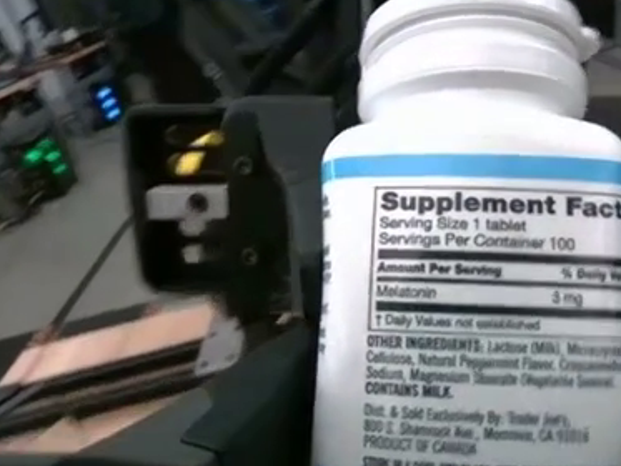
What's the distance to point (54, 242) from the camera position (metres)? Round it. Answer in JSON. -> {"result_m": 3.94}
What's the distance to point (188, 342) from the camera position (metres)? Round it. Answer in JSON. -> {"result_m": 0.70}
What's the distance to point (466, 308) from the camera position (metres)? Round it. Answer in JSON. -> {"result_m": 0.07}
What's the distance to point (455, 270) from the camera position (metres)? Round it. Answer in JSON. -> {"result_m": 0.07}
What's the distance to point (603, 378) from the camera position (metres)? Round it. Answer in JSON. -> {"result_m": 0.07}
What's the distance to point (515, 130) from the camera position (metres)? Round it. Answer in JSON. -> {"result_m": 0.08}
